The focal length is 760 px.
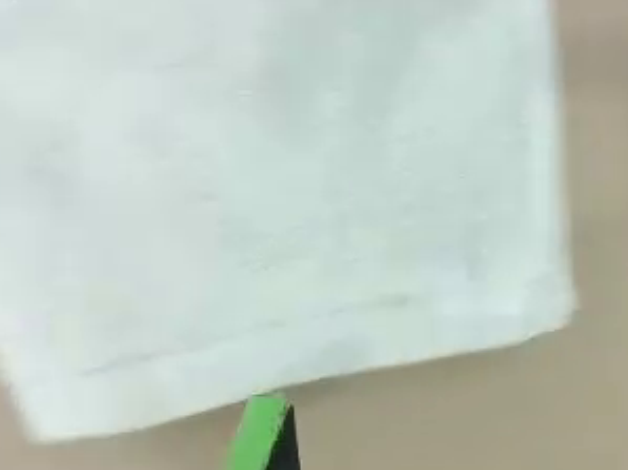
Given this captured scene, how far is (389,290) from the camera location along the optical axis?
0.751 ft

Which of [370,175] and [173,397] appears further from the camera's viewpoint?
[173,397]

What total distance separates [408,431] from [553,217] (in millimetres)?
86

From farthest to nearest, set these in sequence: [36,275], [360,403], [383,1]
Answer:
[360,403] > [36,275] > [383,1]

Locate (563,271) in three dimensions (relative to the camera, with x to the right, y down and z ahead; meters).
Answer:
(0.078, 0.012, 0.231)

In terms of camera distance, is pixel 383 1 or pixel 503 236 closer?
pixel 383 1

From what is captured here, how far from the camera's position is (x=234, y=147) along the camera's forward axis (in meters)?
0.212

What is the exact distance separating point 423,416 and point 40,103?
0.505 feet

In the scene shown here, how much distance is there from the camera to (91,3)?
0.643 feet

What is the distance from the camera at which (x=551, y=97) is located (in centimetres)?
21.2

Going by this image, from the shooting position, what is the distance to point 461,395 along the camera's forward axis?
0.800ft

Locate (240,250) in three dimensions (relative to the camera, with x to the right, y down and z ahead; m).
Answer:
(-0.022, 0.005, 0.222)

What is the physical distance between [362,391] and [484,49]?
0.113m

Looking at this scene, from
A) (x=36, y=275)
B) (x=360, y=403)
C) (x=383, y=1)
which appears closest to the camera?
(x=383, y=1)

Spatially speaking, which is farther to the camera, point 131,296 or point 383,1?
point 131,296

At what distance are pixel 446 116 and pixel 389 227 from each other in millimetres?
36

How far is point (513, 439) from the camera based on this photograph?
0.825 ft

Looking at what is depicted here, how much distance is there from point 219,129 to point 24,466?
0.136m

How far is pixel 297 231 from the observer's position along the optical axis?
22.1 centimetres

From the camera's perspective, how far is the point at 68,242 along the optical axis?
0.218m

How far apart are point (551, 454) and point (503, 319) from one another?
0.060 metres

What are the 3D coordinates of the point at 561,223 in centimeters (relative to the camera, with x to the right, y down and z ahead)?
(7.6, -0.4, 22.6)

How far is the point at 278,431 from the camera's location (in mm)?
131
